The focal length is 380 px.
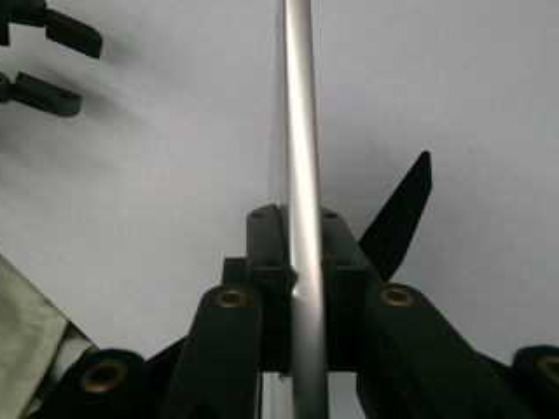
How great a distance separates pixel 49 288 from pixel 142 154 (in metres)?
0.125

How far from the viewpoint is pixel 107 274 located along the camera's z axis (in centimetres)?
27.5

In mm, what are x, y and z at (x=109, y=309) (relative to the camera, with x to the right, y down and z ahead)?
(-123, 73, 268)

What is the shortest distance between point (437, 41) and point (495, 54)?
0.040 m

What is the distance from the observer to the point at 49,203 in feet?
0.980

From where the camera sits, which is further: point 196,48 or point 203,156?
point 196,48

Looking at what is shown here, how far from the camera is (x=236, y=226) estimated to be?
0.880ft

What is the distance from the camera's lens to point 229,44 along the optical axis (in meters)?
0.309

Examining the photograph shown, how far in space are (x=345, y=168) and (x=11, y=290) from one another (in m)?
0.331

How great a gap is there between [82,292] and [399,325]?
0.891ft

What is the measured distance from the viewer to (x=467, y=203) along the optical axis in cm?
24.8

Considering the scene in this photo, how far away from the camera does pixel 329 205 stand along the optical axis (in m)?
0.262

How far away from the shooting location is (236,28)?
1.022ft

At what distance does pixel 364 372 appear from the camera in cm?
7.4

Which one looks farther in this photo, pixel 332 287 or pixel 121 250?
pixel 121 250

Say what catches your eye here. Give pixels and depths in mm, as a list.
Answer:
- black stand leg (395, 213): 252 mm

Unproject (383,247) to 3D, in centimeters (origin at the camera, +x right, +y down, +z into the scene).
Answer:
(6.6, 2.4, 24.8)

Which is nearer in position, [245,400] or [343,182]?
[245,400]
